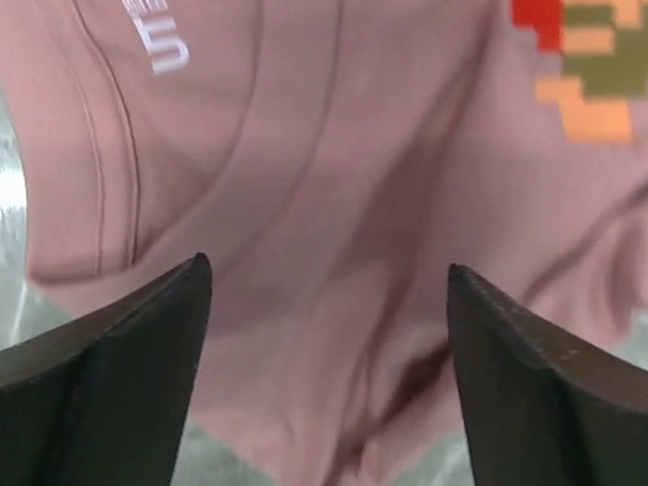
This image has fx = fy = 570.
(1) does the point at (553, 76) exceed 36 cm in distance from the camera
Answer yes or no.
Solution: no
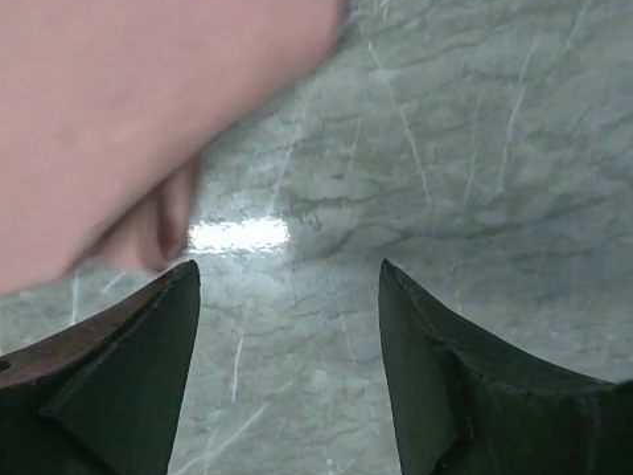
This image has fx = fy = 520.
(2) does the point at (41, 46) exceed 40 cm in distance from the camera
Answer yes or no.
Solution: no
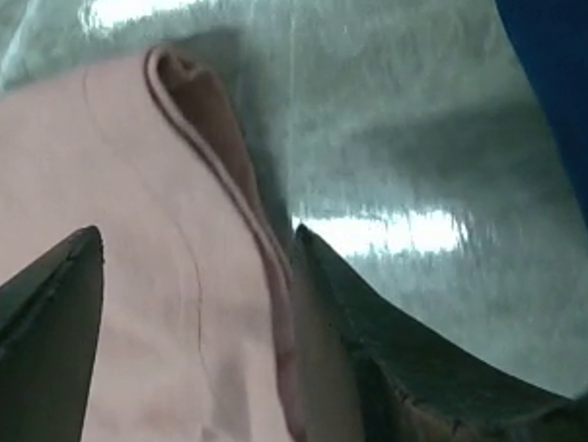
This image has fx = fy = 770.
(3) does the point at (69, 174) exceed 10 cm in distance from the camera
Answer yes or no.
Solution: yes
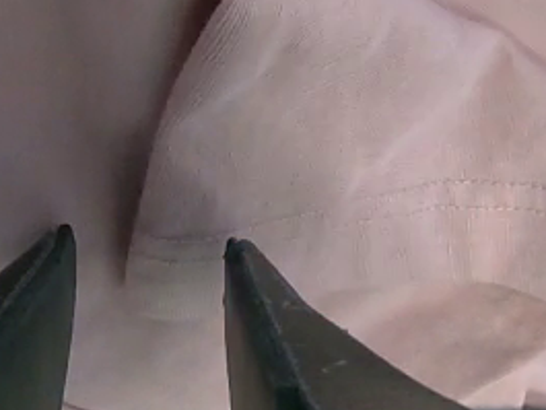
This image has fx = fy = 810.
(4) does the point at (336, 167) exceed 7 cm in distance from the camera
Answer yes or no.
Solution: yes
